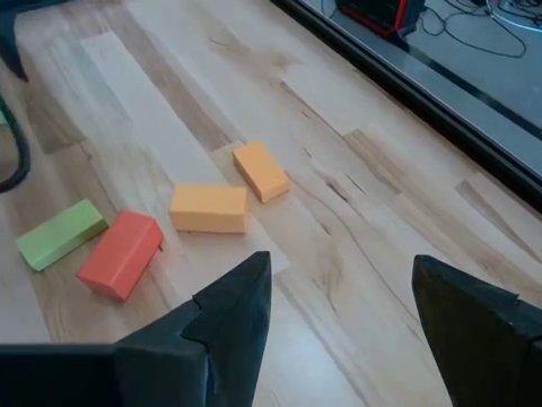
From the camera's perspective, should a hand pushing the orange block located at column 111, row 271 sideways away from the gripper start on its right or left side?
Right.
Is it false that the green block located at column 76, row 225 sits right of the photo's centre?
Yes.
